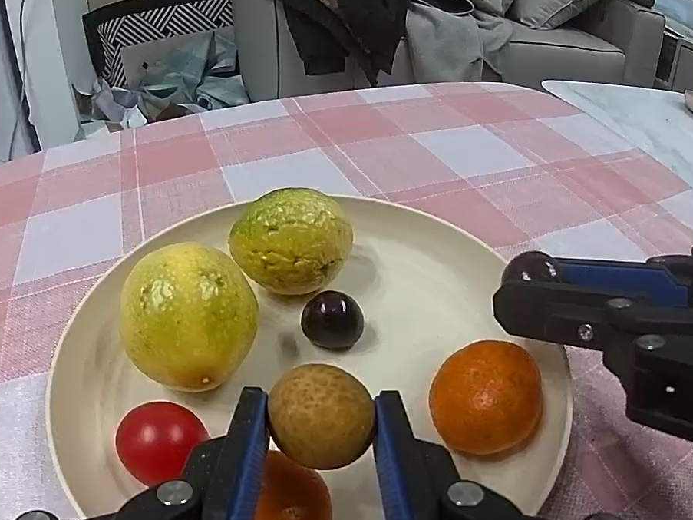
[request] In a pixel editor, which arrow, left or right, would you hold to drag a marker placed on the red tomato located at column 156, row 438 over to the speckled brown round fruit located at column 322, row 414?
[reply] Right.
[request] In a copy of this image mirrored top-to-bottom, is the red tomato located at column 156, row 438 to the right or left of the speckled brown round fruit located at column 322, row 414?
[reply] Left.
